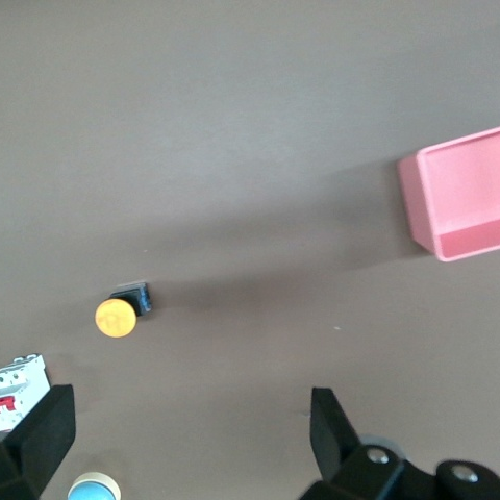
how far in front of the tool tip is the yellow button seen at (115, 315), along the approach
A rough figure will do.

around 22 centimetres

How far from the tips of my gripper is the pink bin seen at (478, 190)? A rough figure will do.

around 42 centimetres

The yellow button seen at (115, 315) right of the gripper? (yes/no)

no

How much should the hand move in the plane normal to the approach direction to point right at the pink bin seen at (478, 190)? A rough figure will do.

right: 30 centimetres / up: 9 centimetres

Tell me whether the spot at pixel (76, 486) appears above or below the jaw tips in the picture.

below

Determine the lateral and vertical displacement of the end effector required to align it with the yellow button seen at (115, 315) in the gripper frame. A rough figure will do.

left: 9 centimetres / down: 3 centimetres

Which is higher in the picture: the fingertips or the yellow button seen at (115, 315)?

the yellow button seen at (115, 315)

